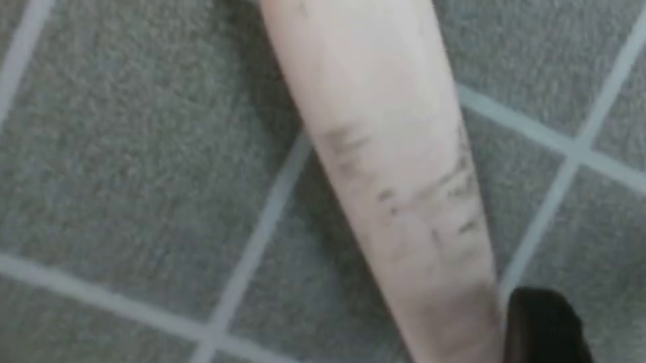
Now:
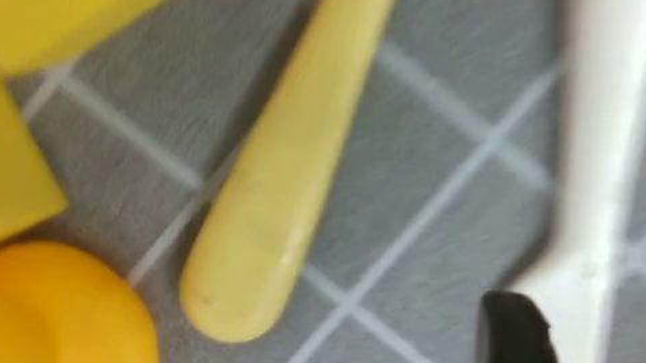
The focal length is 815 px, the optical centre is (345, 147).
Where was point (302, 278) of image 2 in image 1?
out of view
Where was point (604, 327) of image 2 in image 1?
out of view
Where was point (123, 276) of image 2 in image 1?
out of view
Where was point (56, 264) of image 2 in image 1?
out of view
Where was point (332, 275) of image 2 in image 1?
out of view
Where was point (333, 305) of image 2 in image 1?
out of view
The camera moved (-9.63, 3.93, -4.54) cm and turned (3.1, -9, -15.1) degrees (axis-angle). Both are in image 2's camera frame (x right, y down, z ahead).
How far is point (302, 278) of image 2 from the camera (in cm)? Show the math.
In image 1: out of view, so can't triangulate
Depth by eye ≈ 18.0 cm
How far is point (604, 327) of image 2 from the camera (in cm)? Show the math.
In image 1: out of view, so can't triangulate
Depth by eye ≈ 17.8 cm
